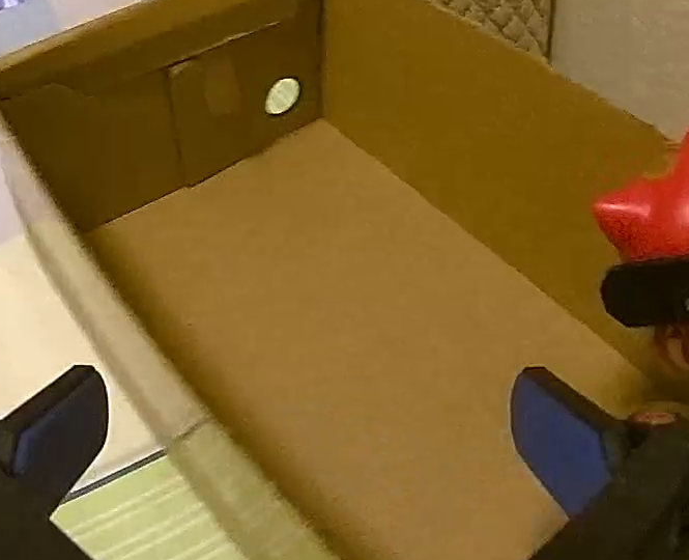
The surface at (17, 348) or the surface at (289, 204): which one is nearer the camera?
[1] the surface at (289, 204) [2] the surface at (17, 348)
[2] the surface at (17, 348)
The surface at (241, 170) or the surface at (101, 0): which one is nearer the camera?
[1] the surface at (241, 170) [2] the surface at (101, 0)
[1] the surface at (241, 170)
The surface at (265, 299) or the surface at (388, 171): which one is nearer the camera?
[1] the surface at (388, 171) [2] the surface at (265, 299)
[2] the surface at (265, 299)
